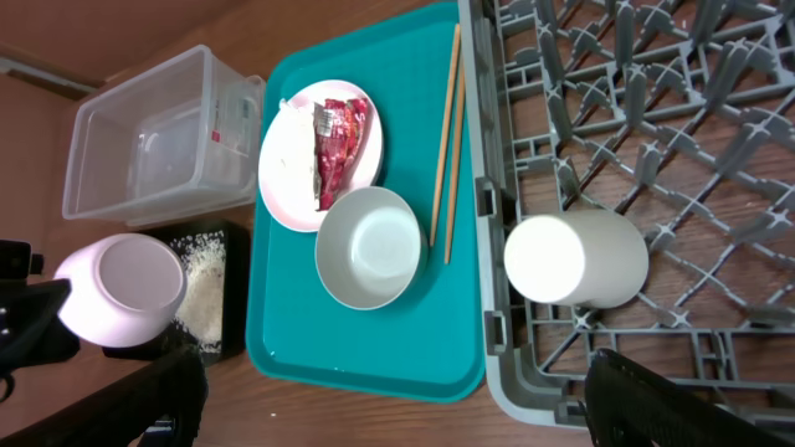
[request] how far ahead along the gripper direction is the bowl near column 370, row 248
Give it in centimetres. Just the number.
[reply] 31.3
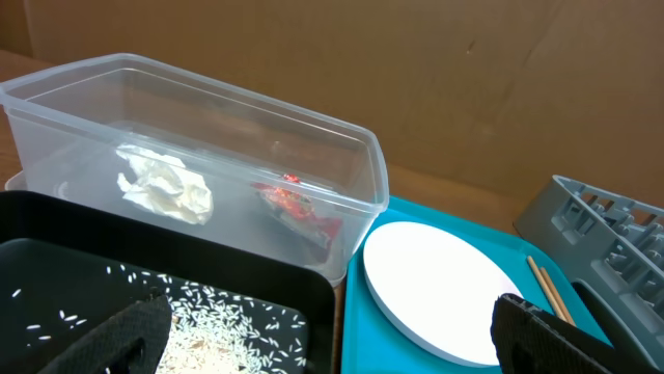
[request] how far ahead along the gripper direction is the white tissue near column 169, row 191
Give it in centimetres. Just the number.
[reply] 17.4
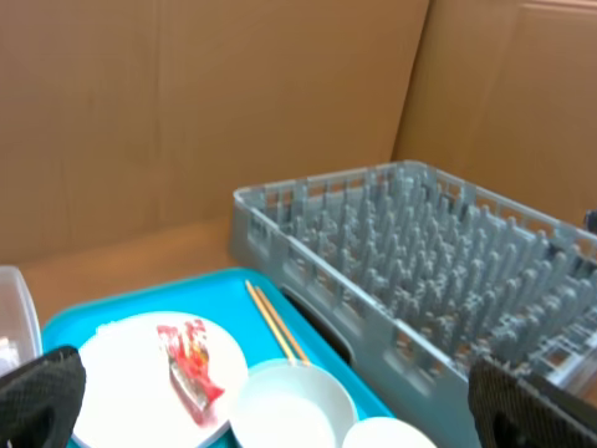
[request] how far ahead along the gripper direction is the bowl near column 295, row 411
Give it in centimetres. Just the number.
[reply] 22.3
